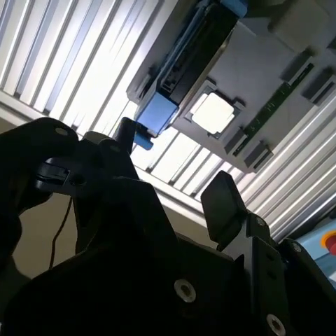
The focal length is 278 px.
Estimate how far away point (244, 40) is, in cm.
31.2
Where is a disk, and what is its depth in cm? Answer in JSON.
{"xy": [190, 49], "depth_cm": 18.4}
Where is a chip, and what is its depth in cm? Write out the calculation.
Pixel: (213, 112)
Opposite edges: (196, 101), (227, 123)
Span in the image = sqrt((227 - 196)^2 + (123 - 101)^2) = 38 px
Real span: about 4.9 cm
Distance = focal length * real span / span in the image = 278 * 4.9 / 38 = 35.8 cm
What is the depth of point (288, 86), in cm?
31.7
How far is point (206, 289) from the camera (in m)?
0.072
